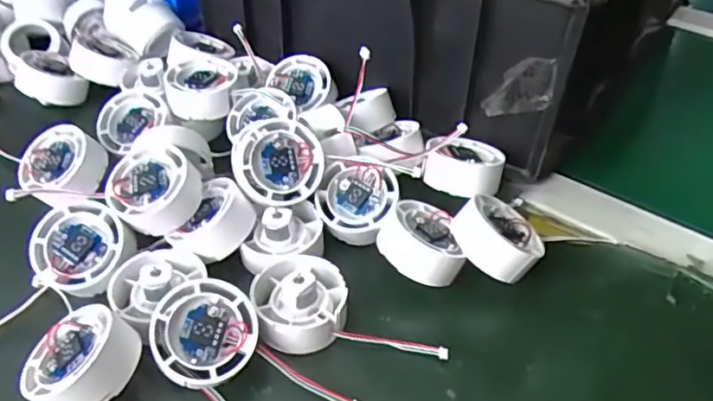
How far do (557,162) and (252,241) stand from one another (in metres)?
0.231

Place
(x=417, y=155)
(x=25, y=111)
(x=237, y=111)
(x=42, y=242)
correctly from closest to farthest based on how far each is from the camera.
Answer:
(x=42, y=242), (x=417, y=155), (x=237, y=111), (x=25, y=111)

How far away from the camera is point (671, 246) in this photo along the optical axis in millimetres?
400

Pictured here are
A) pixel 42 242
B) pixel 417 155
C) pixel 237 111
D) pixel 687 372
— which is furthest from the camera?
pixel 237 111

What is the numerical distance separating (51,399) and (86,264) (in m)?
0.093

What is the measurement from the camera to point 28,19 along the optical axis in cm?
52.3

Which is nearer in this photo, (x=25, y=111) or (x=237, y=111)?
(x=237, y=111)

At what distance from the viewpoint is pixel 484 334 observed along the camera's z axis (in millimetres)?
358

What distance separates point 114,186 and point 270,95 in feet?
0.432

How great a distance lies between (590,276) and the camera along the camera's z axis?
381mm

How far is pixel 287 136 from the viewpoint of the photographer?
1.264 ft

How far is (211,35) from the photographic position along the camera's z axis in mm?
545

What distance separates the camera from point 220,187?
0.390m

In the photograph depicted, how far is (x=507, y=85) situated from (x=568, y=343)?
0.552 ft

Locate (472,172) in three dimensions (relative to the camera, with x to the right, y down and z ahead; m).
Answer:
(0.076, -0.018, 0.399)

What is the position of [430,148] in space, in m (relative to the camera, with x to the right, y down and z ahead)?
(0.051, -0.036, 0.415)

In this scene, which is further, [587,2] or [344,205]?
[344,205]

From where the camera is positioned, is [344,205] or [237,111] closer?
[344,205]

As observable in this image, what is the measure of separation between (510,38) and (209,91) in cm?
21.5

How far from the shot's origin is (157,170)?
38.0 cm

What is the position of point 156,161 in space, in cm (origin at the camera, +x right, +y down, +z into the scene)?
(-12.5, -2.5, 38.0)

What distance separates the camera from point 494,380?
1.087ft

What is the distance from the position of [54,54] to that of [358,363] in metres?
0.373
